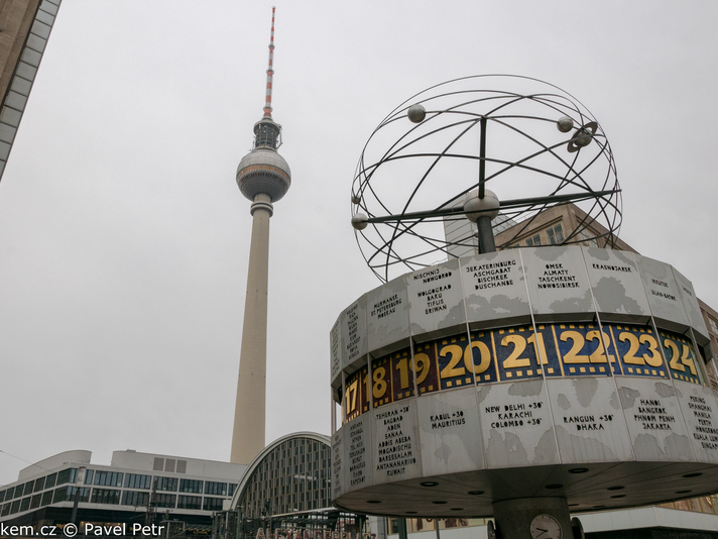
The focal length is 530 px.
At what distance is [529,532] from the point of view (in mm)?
14566

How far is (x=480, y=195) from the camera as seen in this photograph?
16072mm

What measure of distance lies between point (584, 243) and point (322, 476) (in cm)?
4957

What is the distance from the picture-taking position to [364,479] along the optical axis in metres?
13.9

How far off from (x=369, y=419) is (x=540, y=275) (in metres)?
5.86

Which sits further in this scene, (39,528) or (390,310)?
(39,528)

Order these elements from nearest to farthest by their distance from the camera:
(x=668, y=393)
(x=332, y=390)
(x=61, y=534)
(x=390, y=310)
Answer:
(x=668, y=393), (x=390, y=310), (x=332, y=390), (x=61, y=534)

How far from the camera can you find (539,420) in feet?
39.3

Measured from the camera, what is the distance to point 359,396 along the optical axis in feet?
51.0

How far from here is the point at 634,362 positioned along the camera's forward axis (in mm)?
12805

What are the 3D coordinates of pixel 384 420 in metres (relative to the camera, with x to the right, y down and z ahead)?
(0.67, 3.93, 13.96)

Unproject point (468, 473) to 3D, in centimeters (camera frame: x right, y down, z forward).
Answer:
(252, 470, 1235)

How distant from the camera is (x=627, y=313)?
1332 cm

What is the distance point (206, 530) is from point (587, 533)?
180 feet

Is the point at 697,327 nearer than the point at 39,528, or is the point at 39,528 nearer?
the point at 697,327

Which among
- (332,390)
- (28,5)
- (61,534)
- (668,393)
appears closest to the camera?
(668,393)

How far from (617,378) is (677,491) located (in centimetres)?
609

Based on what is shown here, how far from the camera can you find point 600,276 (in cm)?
1376

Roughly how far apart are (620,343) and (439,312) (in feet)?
14.4

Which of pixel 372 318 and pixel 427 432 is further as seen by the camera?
pixel 372 318

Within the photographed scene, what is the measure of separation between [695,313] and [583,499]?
6.66m

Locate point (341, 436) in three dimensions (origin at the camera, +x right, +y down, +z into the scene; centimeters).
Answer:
(-53, 495, 1585)

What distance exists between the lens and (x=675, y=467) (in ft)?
40.4
